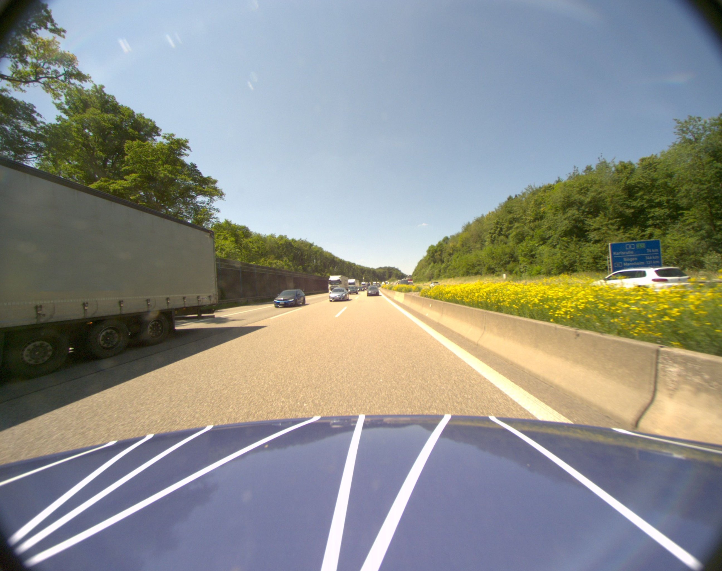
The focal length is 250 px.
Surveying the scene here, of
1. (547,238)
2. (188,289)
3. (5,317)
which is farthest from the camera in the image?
(547,238)

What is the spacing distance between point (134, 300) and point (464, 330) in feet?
29.5

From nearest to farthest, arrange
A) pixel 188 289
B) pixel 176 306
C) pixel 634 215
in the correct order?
1. pixel 176 306
2. pixel 188 289
3. pixel 634 215

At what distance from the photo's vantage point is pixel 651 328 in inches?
117

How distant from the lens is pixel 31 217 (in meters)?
4.83

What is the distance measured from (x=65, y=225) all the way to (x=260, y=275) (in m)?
30.4

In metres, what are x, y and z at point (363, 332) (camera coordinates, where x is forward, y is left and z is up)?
(9.00, -0.02, -1.57)

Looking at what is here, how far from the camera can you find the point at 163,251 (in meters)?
7.86

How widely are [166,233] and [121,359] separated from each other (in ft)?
12.7

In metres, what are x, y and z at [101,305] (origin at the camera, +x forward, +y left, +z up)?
(5.95, 6.12, -0.41)

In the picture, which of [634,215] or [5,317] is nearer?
[5,317]

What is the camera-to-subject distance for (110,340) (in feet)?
20.6

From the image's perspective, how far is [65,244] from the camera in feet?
17.5

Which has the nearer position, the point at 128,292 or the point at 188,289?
the point at 128,292

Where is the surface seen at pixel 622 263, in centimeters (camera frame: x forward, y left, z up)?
(2369, -2428, 231)

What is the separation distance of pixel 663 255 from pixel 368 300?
31.5 metres

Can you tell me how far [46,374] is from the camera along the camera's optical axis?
498cm

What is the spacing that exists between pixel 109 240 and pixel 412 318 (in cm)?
1076

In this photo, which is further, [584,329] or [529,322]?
[529,322]

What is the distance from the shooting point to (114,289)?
6299 mm

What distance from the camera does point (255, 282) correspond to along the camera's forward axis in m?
32.9

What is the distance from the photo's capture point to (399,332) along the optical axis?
8687 mm

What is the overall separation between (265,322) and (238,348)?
5.64m
